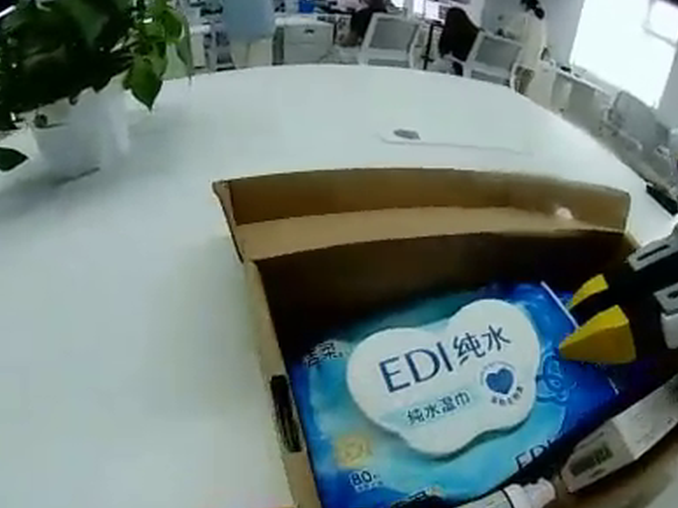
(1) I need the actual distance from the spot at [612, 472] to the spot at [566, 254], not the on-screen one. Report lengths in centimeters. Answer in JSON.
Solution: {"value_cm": 15.1}
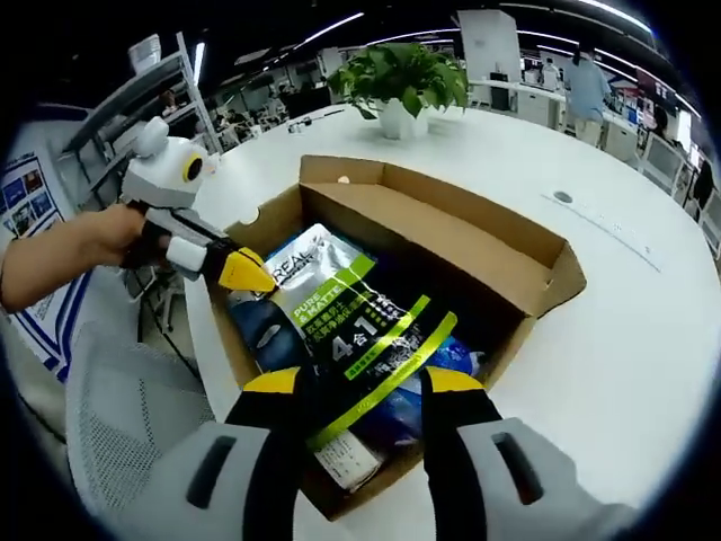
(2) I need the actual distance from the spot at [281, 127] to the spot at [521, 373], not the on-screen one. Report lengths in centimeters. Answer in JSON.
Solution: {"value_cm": 157.5}
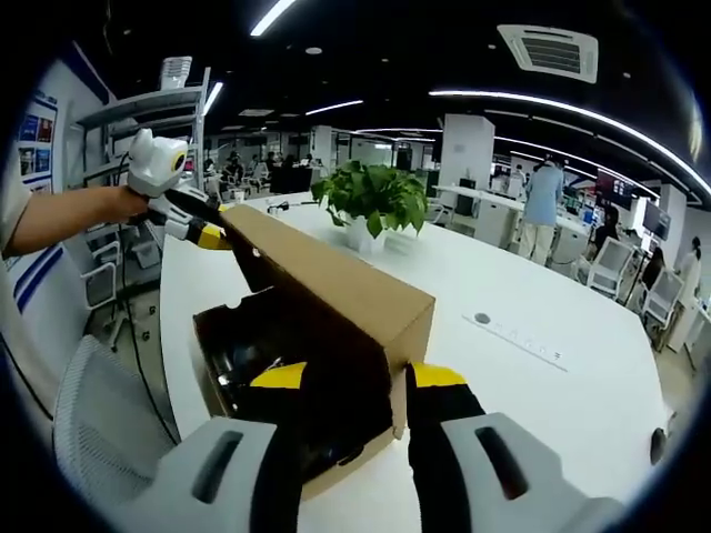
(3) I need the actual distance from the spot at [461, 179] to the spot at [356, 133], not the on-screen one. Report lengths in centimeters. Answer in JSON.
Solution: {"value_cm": 314.9}
